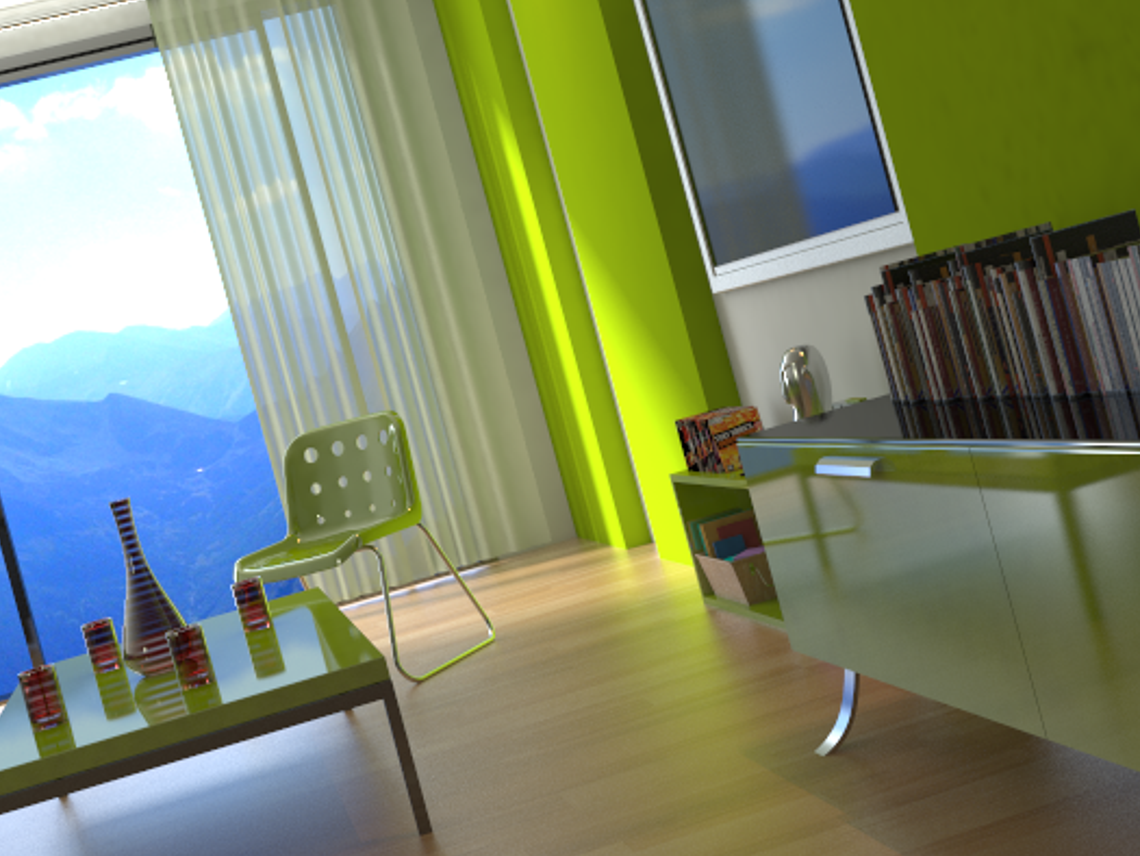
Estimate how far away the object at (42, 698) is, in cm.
394.1
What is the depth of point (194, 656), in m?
3.925
